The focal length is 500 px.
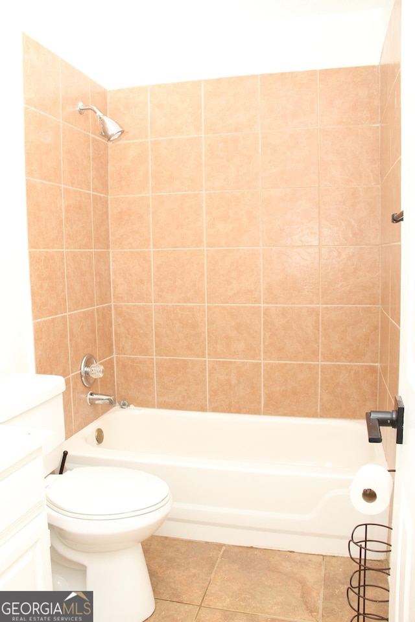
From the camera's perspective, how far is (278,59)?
2.65 metres

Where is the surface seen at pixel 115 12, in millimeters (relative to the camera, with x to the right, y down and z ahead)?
(-469, -1517, 2549)

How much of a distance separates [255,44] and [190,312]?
1483 mm

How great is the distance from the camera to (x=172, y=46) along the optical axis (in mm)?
2760

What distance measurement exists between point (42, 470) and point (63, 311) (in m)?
1.14

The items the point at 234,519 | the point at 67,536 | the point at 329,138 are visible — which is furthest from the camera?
the point at 329,138

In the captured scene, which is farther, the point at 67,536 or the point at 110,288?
the point at 110,288

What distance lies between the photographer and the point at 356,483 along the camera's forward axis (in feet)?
4.25

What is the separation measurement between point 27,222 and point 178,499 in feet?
4.60

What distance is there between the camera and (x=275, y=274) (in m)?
2.73

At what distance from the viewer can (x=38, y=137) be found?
2.20m

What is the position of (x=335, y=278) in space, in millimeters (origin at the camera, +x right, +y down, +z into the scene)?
(680, -174, 2664)

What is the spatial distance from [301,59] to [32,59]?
1349mm

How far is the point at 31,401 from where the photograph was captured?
71.1 inches

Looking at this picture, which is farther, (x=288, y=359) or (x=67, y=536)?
(x=288, y=359)

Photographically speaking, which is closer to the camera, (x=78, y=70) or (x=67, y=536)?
(x=67, y=536)

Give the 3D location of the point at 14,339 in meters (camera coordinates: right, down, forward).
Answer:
(-0.81, 0.12, 2.10)

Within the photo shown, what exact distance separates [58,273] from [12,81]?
83cm

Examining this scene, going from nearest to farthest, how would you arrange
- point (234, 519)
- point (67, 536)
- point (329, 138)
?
point (67, 536) → point (234, 519) → point (329, 138)

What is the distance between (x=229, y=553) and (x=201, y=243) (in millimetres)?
1570

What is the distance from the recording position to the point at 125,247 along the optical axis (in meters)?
2.92

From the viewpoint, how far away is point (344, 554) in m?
2.13

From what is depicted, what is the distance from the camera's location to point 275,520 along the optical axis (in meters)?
2.17
